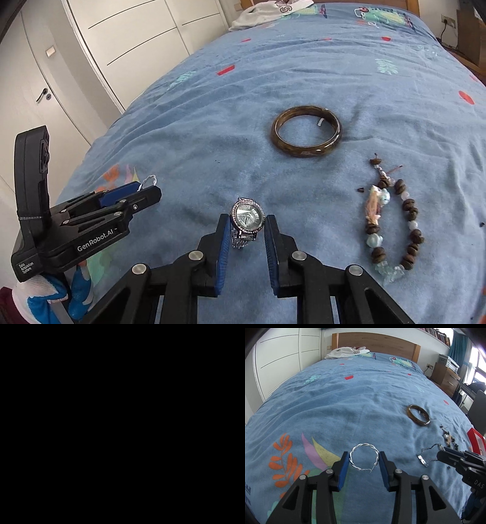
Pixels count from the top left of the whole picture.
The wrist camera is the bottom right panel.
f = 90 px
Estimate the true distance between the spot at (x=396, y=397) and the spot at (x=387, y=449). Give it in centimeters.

Somewhere around 17.4 cm.

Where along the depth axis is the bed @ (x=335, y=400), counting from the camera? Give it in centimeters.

About 21.6 cm from the camera.

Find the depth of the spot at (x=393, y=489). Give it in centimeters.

Approximately 6.6 cm.

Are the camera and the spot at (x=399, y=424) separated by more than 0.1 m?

Yep

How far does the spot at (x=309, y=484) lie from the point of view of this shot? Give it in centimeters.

It's roughly 6.2 cm from the lens.

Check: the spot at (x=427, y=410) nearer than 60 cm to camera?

Yep

